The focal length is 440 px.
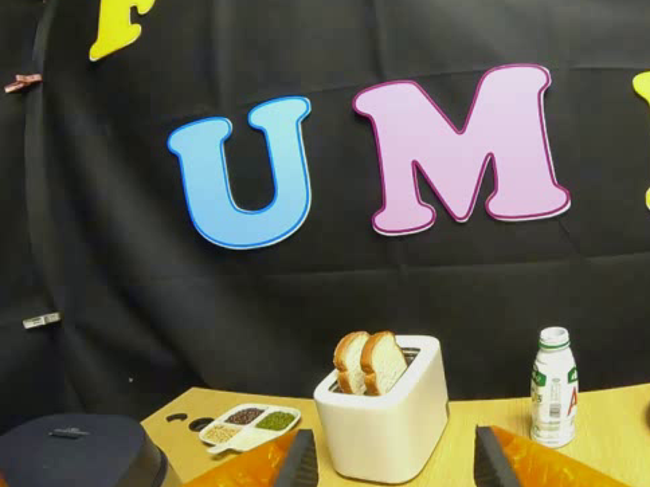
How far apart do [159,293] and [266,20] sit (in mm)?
689

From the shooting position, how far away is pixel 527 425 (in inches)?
21.79

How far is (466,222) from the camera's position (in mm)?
726

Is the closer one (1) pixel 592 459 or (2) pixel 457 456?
(1) pixel 592 459

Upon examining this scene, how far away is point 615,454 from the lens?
0.419m

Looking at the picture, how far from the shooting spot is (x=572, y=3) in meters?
0.616

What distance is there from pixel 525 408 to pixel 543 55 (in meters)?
0.711

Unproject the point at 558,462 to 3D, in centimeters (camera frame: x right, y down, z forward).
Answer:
(6.6, 7.5, 9.9)

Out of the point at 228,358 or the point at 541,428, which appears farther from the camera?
the point at 228,358

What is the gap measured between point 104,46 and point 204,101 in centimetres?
39.0

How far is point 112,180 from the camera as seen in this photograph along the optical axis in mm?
867

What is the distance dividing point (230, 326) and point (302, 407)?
255mm

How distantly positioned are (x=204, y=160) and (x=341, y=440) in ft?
2.143

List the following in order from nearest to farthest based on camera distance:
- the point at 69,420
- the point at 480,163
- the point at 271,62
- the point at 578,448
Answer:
the point at 69,420 → the point at 578,448 → the point at 480,163 → the point at 271,62

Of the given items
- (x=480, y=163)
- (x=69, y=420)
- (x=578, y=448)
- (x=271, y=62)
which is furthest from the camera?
(x=271, y=62)

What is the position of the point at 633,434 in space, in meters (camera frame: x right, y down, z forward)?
(0.427, 0.317, 0.445)

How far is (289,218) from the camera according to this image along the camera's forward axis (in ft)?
2.717

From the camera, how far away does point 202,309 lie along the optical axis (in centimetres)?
88.7

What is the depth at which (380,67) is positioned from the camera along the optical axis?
74.7 centimetres

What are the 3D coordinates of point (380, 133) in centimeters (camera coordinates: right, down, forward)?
(9.8, -22.7, 75.8)

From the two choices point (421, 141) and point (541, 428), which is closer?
point (541, 428)

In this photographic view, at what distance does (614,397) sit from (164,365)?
0.908 metres

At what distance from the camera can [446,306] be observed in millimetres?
752
